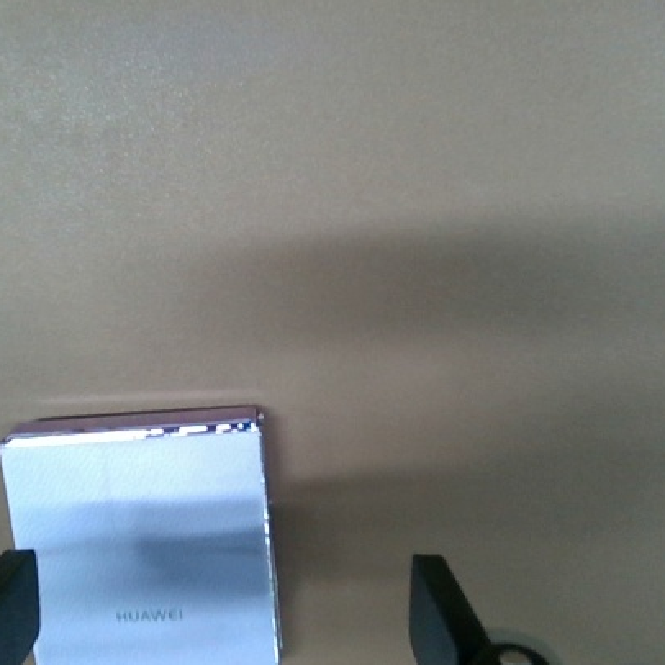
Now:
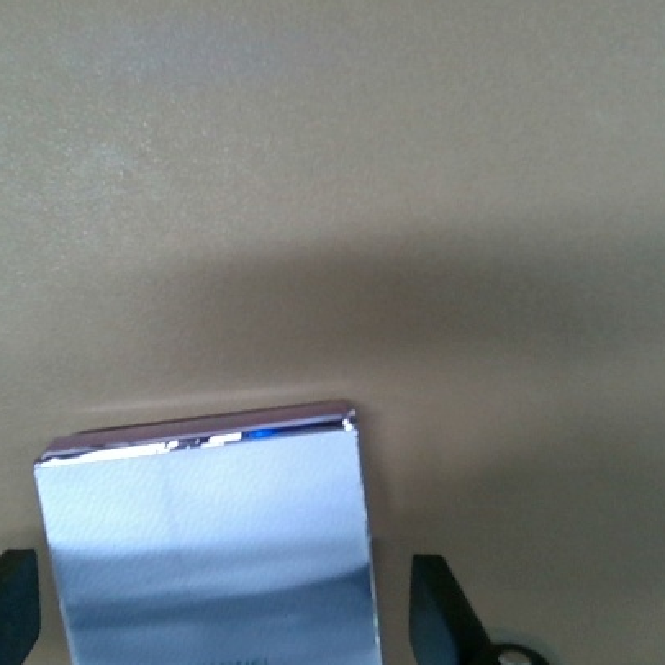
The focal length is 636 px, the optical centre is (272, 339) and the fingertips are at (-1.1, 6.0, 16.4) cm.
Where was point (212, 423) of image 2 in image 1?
[147, 418]
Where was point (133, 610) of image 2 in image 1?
[75, 565]
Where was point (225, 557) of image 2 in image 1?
[150, 527]
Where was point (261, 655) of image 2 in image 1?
[177, 604]
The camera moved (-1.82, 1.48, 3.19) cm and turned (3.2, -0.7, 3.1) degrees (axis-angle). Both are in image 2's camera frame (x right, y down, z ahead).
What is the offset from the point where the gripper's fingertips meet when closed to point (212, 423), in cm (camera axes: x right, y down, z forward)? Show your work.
Same point in image 1: (147, 418)
Lens distortion: small
Without the rotation = (147, 418) rotated by (-3.2, 0.7, -3.1) degrees = (159, 461)
Parallax in x = 159 - 212 = -53 px
Pixels from centre = 159 - 272 = -113 px
Depth = (focal length * move right - pixels from centre * move ahead) / parallax = (636 * (-1.82) - (-113) * 3.19) / (-53) = (-1157.52 - (-360.47)) / (-53) = -797.05 / (-53) = 15.0 cm
Right of the camera = (x - centre x) * depth / focal length = (212 - 272) * 15.0 / 636 = -1.4 cm
Down from the camera = (y - centre y) * depth / focal length = (423 - 339) * 15.0 / 636 = 2.0 cm
From the fingertips = (right, down, depth) - fingertips = (-1.4, 2.0, 15.0) - (-1.1, 6.0, 16.4) = (-0.3, -4.0, -1.4) cm
Would the fingertips close on that exact spot? no
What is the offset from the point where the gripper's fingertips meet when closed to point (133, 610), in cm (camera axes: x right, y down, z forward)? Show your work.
Same point in image 1: (75, 565)
Lens distortion: small
Without the rotation = (75, 565) rotated by (-3.2, 0.7, -3.1) degrees = (93, 615)
Parallax in x = 93 - 133 = -40 px
Pixels from centre = 93 - 272 = -179 px
Depth = (focal length * move right - pixels from centre * move ahead) / parallax = (636 * (-1.82) - (-179) * 3.19) / (-40) = (-1157.52 - (-571.01)) / (-40) = -586.51 / (-40) = 14.7 cm
Right of the camera = (x - centre x) * depth / focal length = (133 - 272) * 14.7 / 636 = -3.2 cm
Down from the camera = (y - centre y) * depth / focal length = (610 - 339) * 14.7 / 636 = 6.3 cm
From the fingertips = (right, down, depth) - fingertips = (-3.2, 6.3, 14.7) - (-1.1, 6.0, 16.4) = (-2.1, 0.3, -1.7) cm
Would the fingertips close on that exact spot? maybe
